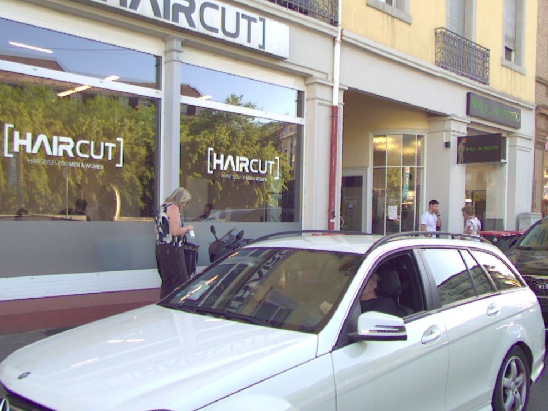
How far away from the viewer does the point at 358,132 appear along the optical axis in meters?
13.6

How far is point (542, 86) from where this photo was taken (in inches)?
654

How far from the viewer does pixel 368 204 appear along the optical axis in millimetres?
13338

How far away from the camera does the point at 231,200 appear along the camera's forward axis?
13425 millimetres

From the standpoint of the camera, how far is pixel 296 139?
9.72m

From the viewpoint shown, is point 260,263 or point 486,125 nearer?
point 260,263

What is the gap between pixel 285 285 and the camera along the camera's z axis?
15.0 ft

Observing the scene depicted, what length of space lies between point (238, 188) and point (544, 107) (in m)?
9.26

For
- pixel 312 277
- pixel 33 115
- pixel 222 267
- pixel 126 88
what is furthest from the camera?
pixel 33 115

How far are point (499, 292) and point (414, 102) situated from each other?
27.0 feet

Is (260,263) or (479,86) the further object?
(479,86)

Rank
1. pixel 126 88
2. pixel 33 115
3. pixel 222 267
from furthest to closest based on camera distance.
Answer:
1. pixel 33 115
2. pixel 126 88
3. pixel 222 267

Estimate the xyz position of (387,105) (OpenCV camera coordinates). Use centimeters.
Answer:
(259, -221, 1312)

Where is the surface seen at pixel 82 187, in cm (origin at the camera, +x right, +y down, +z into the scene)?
(-424, -38, 1186)

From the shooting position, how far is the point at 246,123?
13.1 meters

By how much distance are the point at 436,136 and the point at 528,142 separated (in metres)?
4.21

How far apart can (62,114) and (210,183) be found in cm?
403

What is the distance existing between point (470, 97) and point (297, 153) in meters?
5.93

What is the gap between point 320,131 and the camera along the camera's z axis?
31.6ft

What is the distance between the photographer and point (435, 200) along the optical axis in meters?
11.8

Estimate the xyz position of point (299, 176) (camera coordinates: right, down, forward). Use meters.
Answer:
(0.43, -0.49, 9.78)

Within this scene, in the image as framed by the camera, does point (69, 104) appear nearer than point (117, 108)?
Yes

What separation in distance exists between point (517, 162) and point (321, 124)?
833cm
